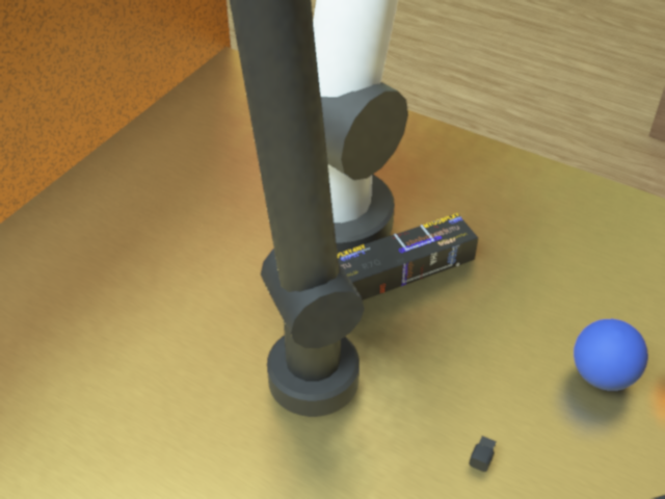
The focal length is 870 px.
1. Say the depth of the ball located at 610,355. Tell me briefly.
Roughly 83 cm from the viewpoint.
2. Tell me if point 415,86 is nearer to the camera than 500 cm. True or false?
true
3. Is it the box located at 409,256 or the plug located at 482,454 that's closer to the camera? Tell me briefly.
The closer one is the plug.
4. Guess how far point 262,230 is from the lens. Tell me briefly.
105 cm.
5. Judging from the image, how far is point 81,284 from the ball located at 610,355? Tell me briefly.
Just about 57 cm.
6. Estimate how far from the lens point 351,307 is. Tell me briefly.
77 cm, roughly.
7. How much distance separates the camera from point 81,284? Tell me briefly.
Approximately 98 cm.
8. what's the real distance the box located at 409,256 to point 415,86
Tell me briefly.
Somewhere around 172 cm.
